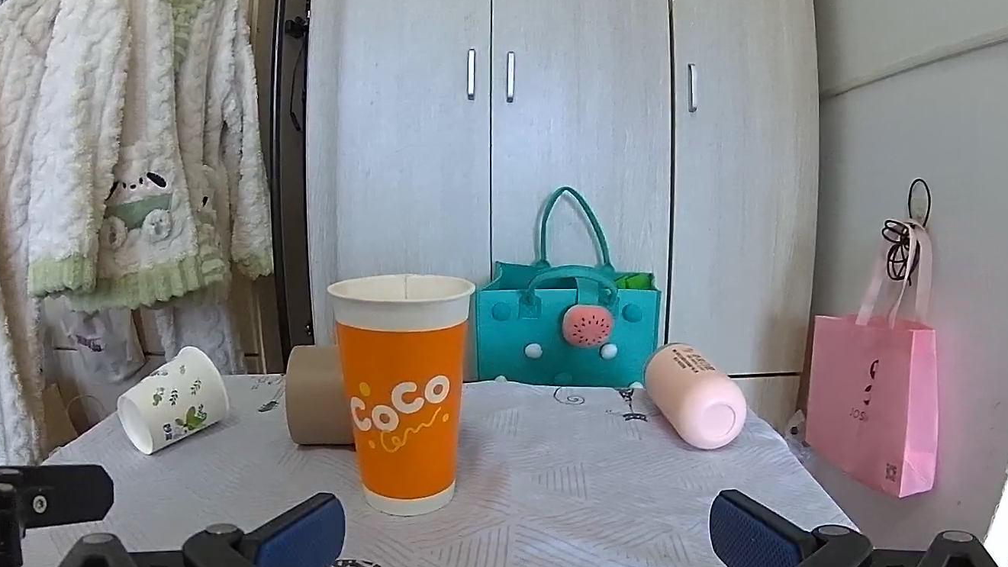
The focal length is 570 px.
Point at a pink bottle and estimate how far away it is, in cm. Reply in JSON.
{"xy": [695, 395], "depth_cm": 40.7}
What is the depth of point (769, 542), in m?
0.098
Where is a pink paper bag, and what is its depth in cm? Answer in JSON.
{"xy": [870, 401], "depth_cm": 80.1}
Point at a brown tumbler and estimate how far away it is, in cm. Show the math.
Pixel: (316, 395)
Opposite edges: (309, 346), (322, 446)
Span in the image = sqrt((322 - 309)^2 + (446 - 346)^2) = 101 px
True span ≈ 7.3 cm
Distance = focal length * true span / span in the image = 570 * 7.3 / 101 = 41.2 cm
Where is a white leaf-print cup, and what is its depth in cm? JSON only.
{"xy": [173, 401], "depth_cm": 37.8}
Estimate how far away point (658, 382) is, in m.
0.465
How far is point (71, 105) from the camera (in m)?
0.500
